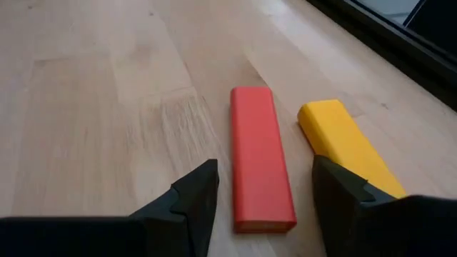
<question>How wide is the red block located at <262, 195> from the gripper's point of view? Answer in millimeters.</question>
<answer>22 mm.</answer>
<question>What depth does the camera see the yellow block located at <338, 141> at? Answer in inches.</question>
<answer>4.1 in.</answer>
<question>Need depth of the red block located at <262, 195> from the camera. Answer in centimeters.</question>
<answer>8.8 cm.</answer>
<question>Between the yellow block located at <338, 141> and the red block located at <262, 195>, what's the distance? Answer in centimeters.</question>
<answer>4.5 cm.</answer>
